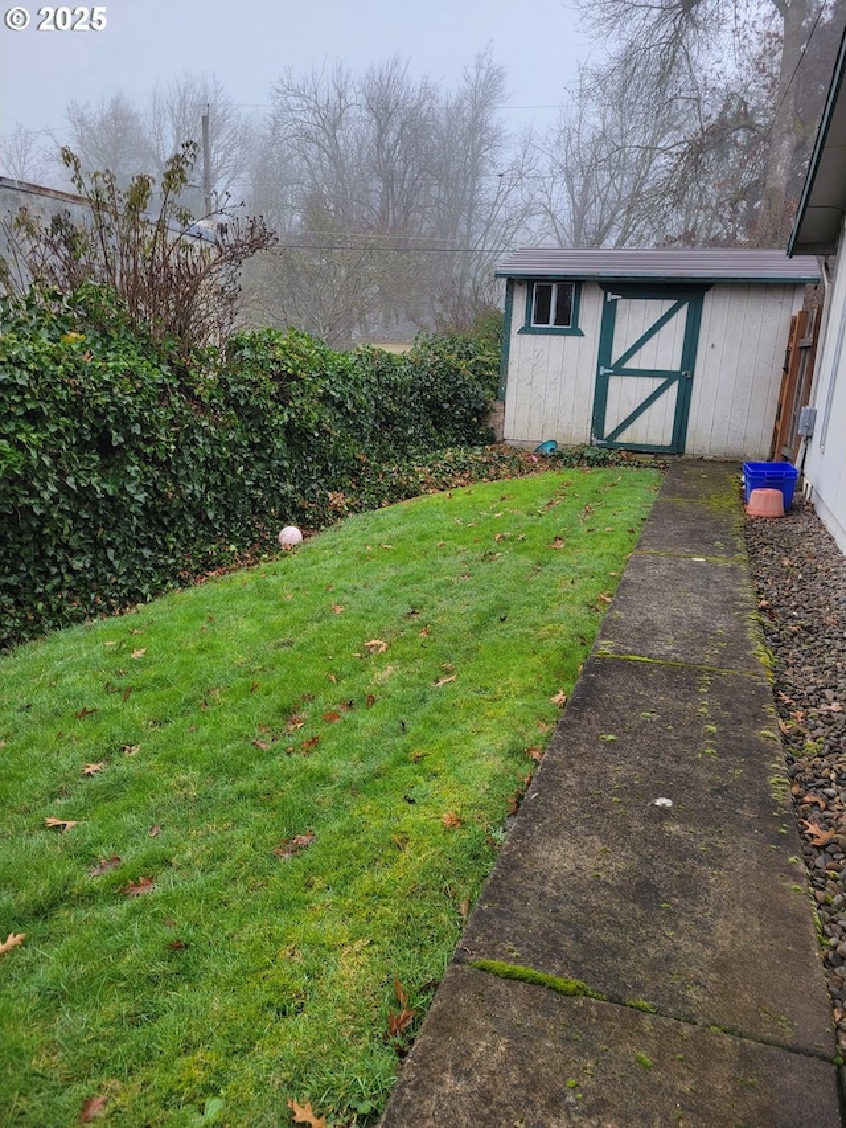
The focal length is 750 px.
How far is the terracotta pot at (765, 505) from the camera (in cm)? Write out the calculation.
Opposite edges: (745, 506), (784, 507)
Actual size ≈ 35.4 cm
Apparent size = √((784 - 745)² + (507 - 506)²) = 39 px
Depth = focal length · actual size / apparent size = 750 · 35.4 / 39 = 680.8 cm
